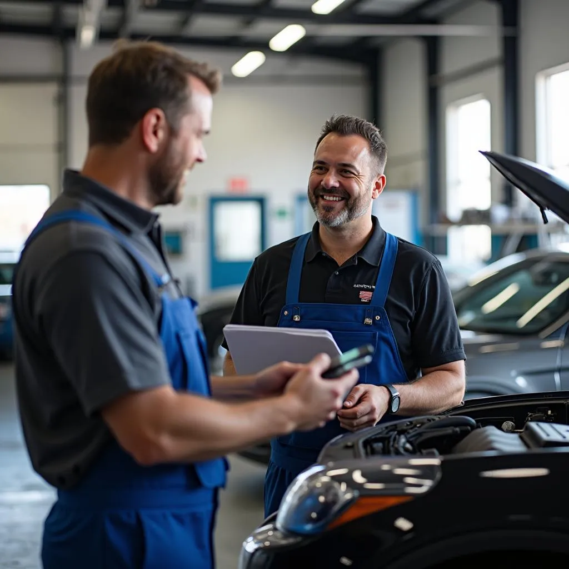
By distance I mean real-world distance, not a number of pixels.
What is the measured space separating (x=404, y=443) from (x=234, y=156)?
13.9 meters

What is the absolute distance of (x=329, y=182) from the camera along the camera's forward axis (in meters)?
2.46

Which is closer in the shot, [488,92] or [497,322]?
[497,322]

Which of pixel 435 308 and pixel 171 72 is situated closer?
pixel 171 72

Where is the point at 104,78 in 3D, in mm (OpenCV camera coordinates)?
(-311, -356, 1478)

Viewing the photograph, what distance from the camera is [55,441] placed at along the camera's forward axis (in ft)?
4.89

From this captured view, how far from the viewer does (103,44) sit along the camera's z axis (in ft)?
48.7

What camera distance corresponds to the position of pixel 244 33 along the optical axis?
1448 centimetres

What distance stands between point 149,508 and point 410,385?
3.37 ft

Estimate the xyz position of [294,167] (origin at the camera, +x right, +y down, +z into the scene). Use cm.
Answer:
(18, -216, 1580)

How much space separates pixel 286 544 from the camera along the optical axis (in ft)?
6.02

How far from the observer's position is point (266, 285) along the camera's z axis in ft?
8.43

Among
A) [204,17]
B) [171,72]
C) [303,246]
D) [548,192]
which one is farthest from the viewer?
[204,17]

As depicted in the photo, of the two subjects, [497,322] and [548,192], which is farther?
[497,322]

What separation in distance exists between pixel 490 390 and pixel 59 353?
328 cm

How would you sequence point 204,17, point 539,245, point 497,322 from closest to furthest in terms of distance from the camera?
1. point 497,322
2. point 539,245
3. point 204,17

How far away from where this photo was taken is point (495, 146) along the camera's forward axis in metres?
11.8

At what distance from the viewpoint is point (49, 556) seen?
158 centimetres

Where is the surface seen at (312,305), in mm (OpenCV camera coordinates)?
(78, 59, 2434)

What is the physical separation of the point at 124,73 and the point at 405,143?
1365 cm

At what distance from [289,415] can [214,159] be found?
47.1ft

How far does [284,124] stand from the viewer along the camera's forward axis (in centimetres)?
1577

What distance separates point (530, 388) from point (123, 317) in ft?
10.9
